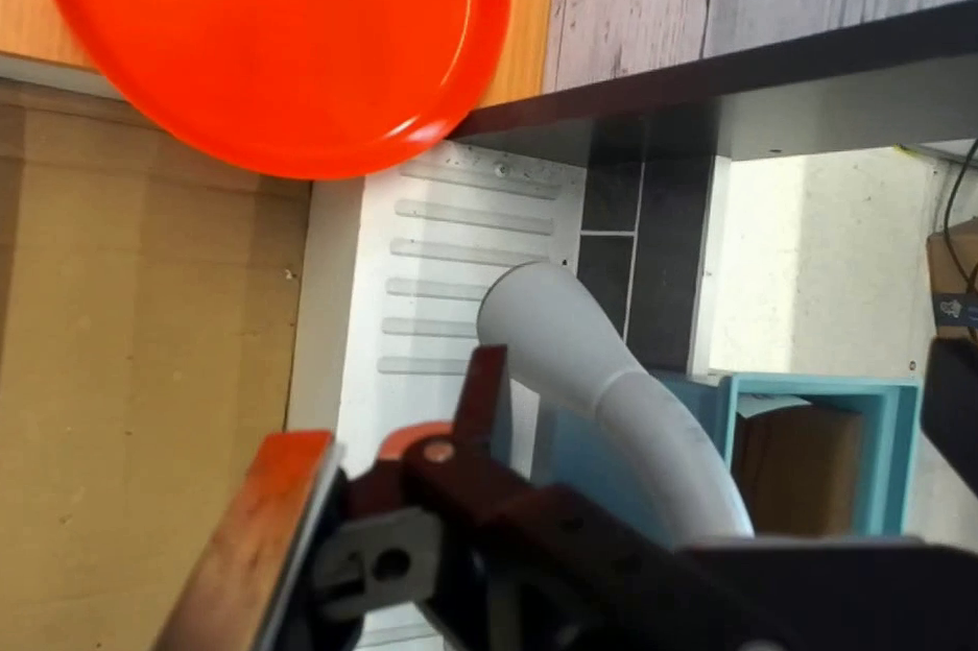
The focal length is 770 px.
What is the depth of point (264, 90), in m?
0.312
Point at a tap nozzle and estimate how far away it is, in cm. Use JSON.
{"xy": [592, 368], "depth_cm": 23.4}
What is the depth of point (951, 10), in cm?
16.7
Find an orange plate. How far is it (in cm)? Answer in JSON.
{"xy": [268, 25], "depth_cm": 31.3}
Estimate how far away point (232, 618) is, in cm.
7.8
